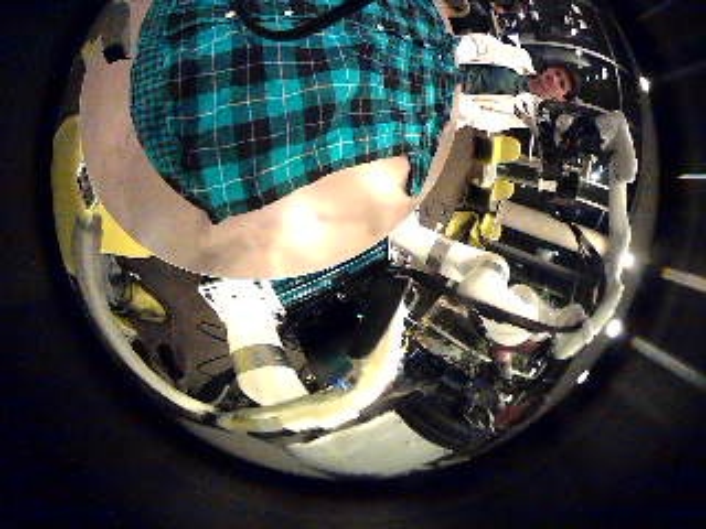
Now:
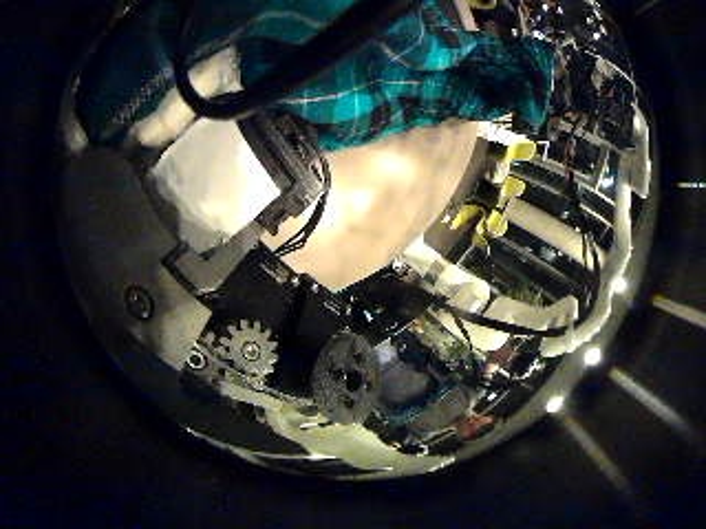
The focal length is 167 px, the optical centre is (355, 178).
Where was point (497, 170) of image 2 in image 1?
[484, 174]
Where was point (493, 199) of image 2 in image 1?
[483, 204]
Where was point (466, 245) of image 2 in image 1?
hidden
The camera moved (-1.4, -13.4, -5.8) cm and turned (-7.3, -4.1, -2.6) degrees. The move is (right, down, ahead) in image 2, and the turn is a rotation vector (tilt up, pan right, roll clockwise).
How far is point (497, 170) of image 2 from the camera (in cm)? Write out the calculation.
In image 1: (484, 174)
Lens distortion: too large to triangulate
Depth by eye ~ 297.8 cm
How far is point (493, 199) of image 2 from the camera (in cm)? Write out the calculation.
In image 1: (483, 204)
Lens distortion: too large to triangulate
Depth by eye ~ 255.9 cm
